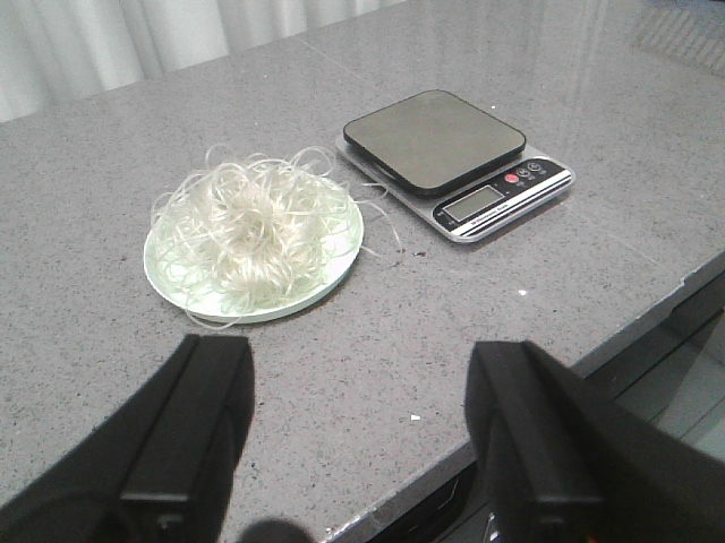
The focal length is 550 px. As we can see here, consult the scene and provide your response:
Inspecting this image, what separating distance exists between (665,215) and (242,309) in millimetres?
370

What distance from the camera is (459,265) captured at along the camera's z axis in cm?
45.8

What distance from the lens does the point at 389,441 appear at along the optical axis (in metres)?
0.348

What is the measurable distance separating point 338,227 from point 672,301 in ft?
0.889

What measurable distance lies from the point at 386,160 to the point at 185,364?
1.405ft

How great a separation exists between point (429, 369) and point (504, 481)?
0.302m

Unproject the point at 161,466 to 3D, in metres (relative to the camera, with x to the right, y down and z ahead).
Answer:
(-0.028, 0.030, 0.077)

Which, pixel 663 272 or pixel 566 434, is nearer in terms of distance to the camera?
pixel 566 434

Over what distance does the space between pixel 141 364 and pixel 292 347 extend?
0.358 feet

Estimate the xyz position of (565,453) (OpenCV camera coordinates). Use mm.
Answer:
(30, 31, 83)

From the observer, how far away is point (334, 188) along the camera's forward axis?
0.507 metres

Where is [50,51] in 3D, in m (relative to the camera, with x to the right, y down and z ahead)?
(-0.398, -0.248, 0.712)

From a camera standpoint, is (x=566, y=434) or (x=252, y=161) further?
(x=252, y=161)

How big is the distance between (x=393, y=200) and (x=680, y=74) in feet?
1.391

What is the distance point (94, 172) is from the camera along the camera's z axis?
59.0cm

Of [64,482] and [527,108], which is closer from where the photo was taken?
[64,482]

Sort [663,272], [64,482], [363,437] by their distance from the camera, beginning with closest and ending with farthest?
[64,482], [363,437], [663,272]

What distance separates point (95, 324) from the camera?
1.419 feet

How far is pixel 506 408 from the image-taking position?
92mm

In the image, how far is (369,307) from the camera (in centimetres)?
43.0

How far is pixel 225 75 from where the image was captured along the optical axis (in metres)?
0.747

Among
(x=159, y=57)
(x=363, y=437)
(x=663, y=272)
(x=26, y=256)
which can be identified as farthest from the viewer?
(x=159, y=57)

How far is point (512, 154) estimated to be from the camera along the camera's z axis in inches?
20.45
